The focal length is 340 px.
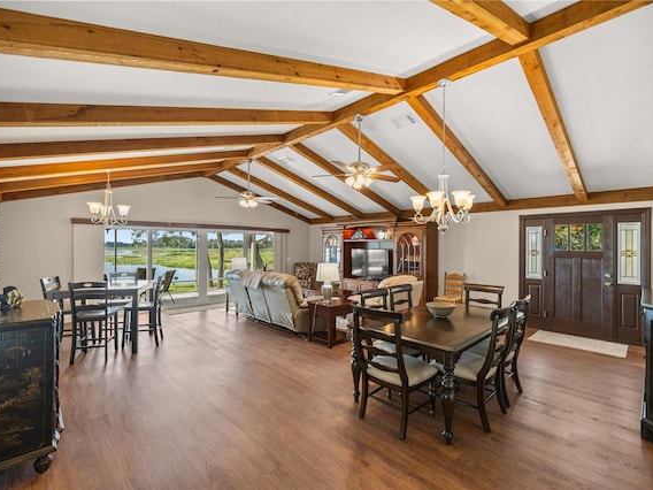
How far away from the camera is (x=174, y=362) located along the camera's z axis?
425cm

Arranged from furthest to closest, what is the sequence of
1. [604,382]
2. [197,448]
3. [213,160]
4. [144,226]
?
[144,226], [213,160], [604,382], [197,448]

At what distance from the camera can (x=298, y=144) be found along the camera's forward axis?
614 cm

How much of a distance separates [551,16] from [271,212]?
26.0 ft

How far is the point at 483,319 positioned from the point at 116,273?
719 centimetres

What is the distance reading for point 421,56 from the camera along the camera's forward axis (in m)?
3.14

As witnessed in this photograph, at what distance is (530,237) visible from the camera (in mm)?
6116

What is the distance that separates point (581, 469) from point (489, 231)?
4.97 m

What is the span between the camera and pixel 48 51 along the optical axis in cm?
193

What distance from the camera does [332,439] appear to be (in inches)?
102

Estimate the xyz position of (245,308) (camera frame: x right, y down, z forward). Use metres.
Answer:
(-1.50, 1.19, 6.43)

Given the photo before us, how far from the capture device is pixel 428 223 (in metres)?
7.15

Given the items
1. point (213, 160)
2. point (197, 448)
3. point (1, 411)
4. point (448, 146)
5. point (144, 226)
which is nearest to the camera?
point (1, 411)

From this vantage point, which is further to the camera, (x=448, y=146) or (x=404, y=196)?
(x=404, y=196)

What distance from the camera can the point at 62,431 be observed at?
2693 millimetres

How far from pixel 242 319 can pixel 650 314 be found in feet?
19.3

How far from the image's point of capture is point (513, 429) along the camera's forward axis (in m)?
2.70

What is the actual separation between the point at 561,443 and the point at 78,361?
16.7 feet

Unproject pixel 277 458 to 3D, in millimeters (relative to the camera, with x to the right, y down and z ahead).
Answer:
(-335, 1468, 2374)

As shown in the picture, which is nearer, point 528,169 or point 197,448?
point 197,448

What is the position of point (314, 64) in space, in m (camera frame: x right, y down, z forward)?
(-0.10, -1.54, 2.94)

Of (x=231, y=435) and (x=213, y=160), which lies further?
(x=213, y=160)

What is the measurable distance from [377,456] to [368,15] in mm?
3037
